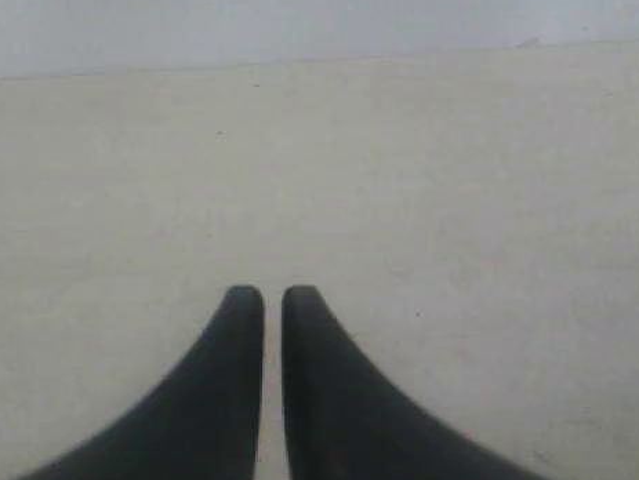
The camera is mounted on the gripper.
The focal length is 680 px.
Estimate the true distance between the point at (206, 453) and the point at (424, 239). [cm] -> ~39.0 cm
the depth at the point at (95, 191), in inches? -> ~18.8 in
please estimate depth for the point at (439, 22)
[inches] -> ~26.3 in
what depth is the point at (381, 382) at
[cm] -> ~8.5 cm
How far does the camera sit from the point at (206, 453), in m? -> ~0.064 m
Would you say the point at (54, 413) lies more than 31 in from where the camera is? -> no
